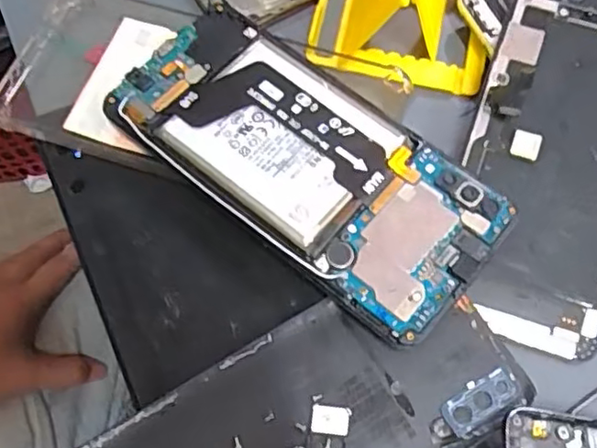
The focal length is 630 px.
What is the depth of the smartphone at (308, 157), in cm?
24.6
